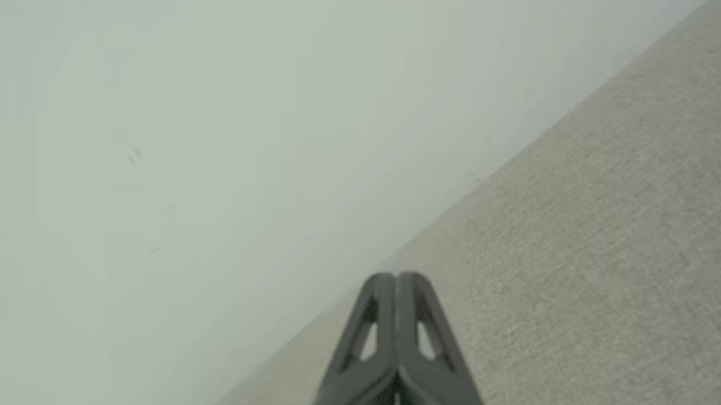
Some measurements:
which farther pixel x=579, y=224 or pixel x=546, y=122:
pixel x=546, y=122
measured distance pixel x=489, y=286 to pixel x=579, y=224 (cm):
6.3
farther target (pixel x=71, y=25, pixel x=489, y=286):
pixel x=71, y=25
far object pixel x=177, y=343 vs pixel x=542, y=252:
pixel x=177, y=343
